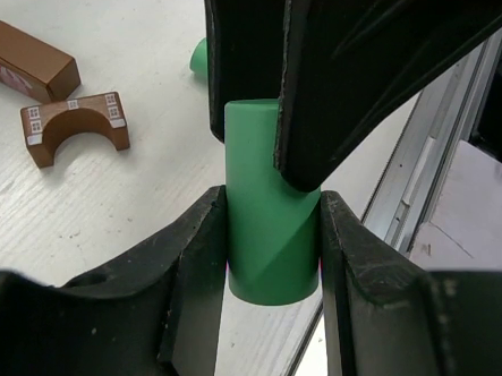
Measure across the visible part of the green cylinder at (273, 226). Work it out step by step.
Physical span ~ 6.1 cm
Edge pixels: (270, 99), (276, 305)
Span in pixels = sqrt((276 - 270)**2 + (305 - 99)**2) = 206 px
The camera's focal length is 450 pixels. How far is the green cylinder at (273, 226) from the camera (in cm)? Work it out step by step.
Distance from the camera = focal length * physical span / span in pixels = 450 * 6.1 / 206 = 13.3 cm
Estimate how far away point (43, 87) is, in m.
0.291
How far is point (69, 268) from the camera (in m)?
0.266
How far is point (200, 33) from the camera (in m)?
0.378
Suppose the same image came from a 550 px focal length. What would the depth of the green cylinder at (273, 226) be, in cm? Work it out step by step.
Distance from the camera = focal length * physical span / span in pixels = 550 * 6.1 / 206 = 16.3 cm
